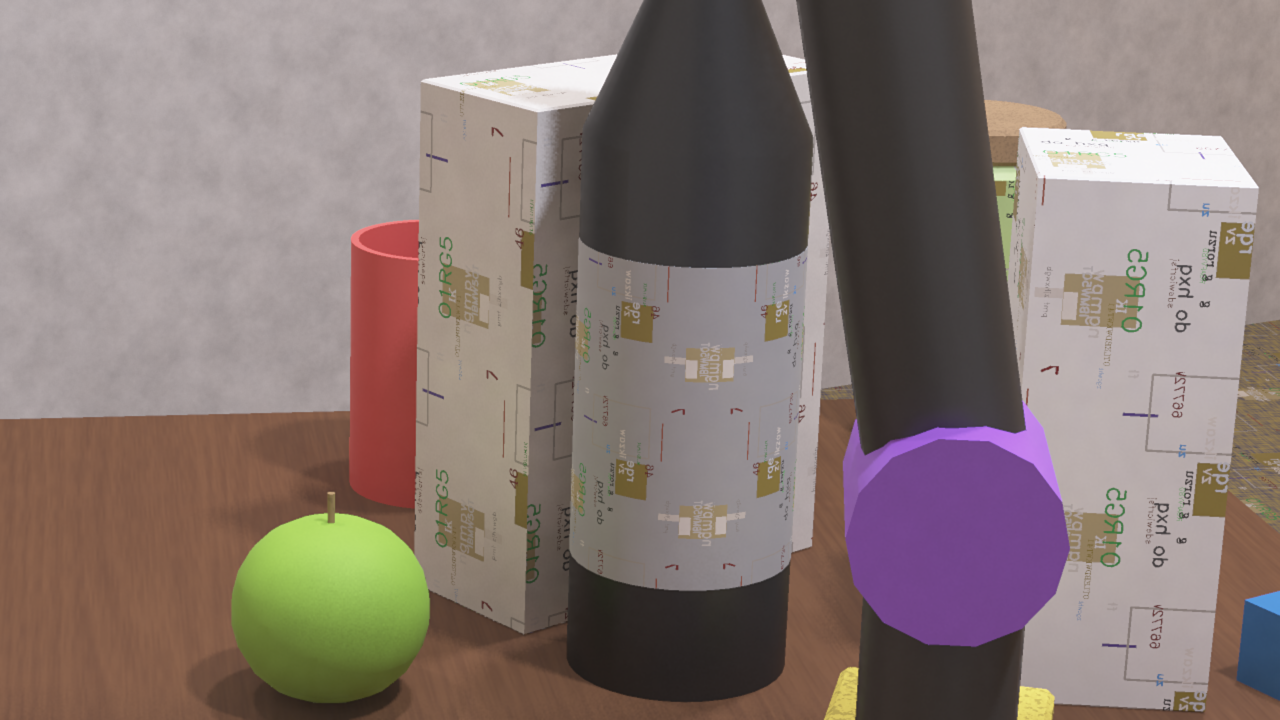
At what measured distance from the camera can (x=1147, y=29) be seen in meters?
4.512

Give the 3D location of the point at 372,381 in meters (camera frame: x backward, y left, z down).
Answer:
(-1.087, 0.106, 0.008)

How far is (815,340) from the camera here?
1040 millimetres

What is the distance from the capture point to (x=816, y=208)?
1023 millimetres

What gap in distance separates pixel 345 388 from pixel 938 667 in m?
3.263

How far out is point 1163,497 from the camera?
35.69 inches

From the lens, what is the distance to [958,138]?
64.6 cm

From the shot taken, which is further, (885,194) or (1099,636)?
(1099,636)

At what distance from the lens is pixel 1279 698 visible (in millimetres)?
940

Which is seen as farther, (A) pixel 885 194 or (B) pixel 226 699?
(B) pixel 226 699

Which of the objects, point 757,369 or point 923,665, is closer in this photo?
point 923,665

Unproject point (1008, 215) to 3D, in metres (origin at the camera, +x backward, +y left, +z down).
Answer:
(-1.137, -0.152, -0.060)

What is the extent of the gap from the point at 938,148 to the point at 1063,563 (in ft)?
0.343

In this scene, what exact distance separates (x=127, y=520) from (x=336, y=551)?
0.209 metres

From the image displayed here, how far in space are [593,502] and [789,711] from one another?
9.5 centimetres

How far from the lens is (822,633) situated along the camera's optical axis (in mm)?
984

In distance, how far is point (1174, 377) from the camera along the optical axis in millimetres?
895

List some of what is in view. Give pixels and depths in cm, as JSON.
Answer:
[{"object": "box", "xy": [1131, 398], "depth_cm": 89.8}]
